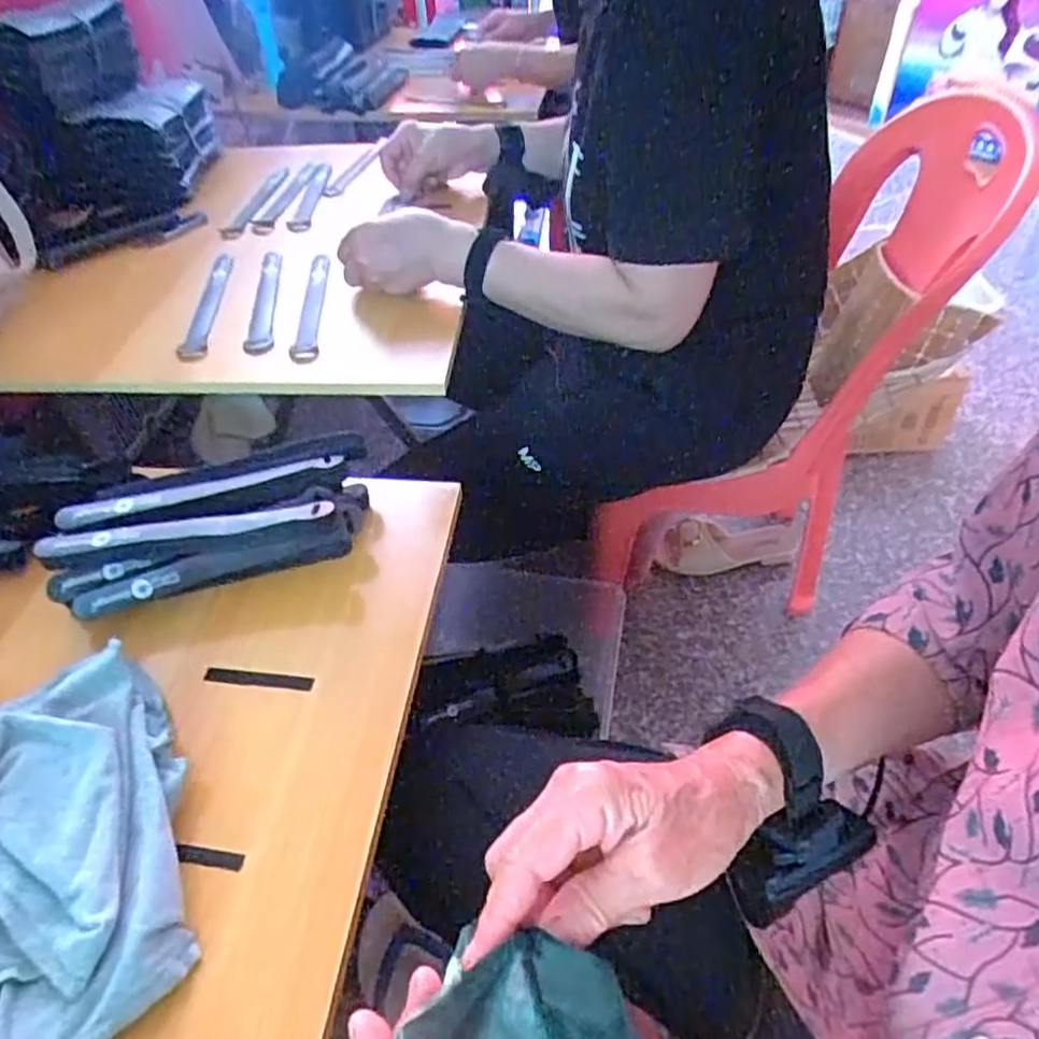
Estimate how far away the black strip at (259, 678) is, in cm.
49.8
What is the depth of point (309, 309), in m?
0.763
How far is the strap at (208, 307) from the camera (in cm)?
77.2
